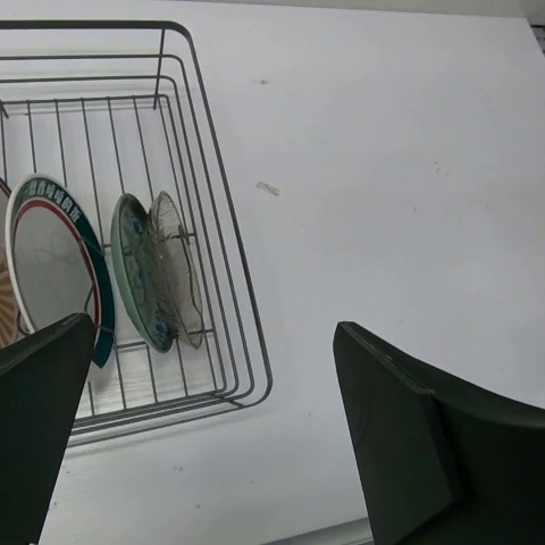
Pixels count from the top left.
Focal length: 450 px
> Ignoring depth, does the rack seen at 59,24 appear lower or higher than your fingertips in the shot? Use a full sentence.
The rack seen at 59,24 is higher in the shot.
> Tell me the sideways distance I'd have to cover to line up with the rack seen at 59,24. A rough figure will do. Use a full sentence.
The left/right gap between the gripper fingers and the rack seen at 59,24 measures 169 mm to the left.
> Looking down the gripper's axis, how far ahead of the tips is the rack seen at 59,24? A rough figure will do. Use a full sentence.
For the fingertips to be even with the rack seen at 59,24, the arm must advance 396 mm.
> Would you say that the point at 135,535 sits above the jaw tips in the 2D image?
No.
